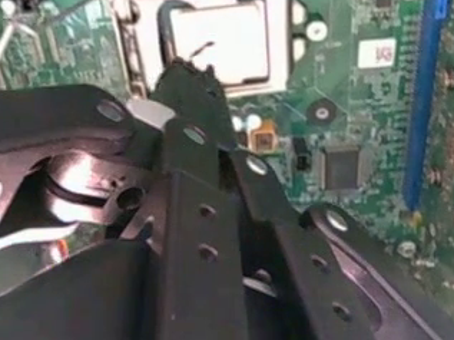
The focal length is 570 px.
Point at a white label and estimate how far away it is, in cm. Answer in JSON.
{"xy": [380, 50], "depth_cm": 20.9}
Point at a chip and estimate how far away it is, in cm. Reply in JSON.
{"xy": [341, 164], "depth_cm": 23.7}
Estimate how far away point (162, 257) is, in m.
0.081
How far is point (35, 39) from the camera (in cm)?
21.8
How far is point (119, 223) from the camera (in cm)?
11.6
